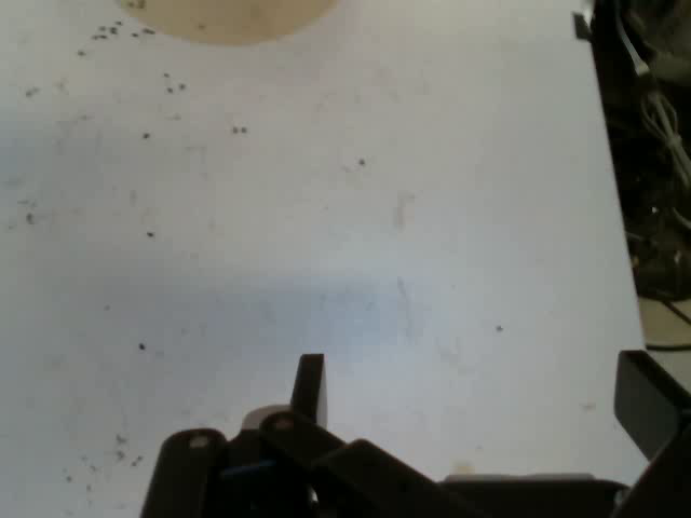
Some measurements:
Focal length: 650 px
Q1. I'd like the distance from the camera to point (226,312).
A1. Roughly 0.309 m

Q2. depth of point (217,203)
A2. Roughly 0.325 m

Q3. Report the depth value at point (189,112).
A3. Roughly 0.339 m

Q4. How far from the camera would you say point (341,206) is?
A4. Roughly 0.329 m

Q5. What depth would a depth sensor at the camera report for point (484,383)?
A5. Roughly 0.307 m

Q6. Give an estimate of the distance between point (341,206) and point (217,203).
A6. Roughly 0.062 m

